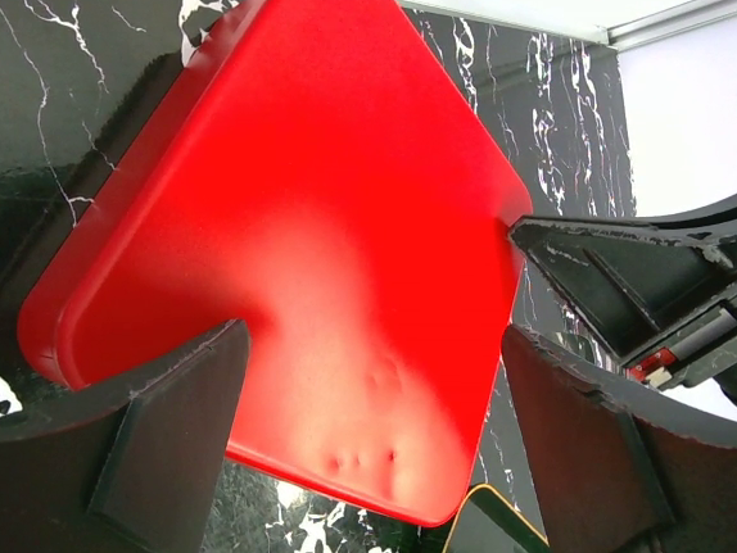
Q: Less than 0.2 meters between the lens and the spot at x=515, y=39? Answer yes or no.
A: no
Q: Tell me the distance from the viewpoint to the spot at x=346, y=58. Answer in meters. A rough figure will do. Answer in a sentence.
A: From the viewpoint of this photo, the spot at x=346, y=58 is 0.18 meters away.
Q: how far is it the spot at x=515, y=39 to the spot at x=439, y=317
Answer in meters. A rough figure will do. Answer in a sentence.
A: The distance of the spot at x=515, y=39 from the spot at x=439, y=317 is about 0.33 meters.
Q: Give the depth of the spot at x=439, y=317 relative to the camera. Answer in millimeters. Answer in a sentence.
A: Relative to the camera, the spot at x=439, y=317 sits at a depth of 219 millimeters.
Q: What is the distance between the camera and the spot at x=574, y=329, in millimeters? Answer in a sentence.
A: The estimated depth of the spot at x=574, y=329 from the camera is 498 millimeters.
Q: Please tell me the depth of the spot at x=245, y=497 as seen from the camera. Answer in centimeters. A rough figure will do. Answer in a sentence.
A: From the lens, the spot at x=245, y=497 is about 23 centimeters away.
